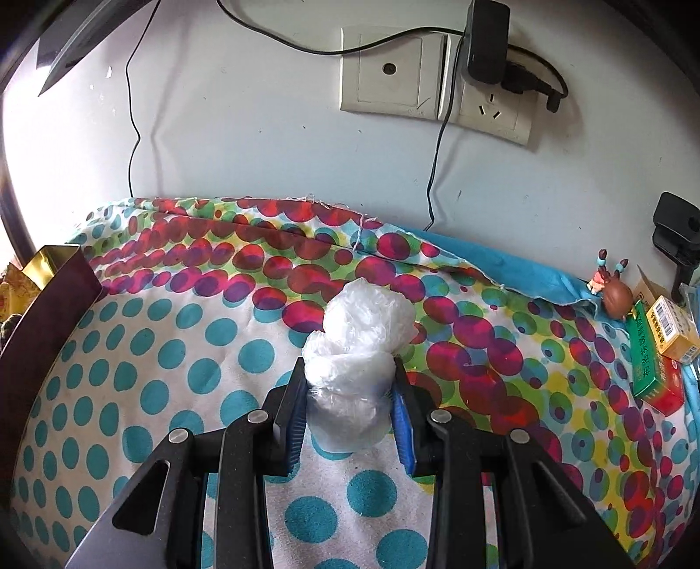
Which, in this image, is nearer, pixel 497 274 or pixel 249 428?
pixel 249 428

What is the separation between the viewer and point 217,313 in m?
0.183

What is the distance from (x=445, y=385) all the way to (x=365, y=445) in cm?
7.3

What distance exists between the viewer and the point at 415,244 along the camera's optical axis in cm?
20.5

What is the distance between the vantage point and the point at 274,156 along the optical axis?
0.799 ft

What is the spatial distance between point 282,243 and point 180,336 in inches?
4.69

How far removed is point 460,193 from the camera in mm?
227

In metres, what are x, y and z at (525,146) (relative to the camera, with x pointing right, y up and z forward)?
(0.157, 0.135, 0.174)

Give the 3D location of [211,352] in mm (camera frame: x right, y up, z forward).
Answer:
(-91, -36, 159)

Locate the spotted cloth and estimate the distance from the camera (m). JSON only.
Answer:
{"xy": [175, 350], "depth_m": 0.157}

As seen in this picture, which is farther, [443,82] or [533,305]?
[533,305]

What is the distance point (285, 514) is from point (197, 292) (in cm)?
17.7

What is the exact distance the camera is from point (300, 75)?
0.180 meters

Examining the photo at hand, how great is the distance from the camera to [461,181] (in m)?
0.218

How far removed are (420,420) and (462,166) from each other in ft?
0.722

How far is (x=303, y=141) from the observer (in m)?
0.227

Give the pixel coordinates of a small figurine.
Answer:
(613, 293)

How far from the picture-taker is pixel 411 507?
0.322ft

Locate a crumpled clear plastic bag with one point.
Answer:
(359, 342)

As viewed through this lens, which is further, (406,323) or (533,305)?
(533,305)
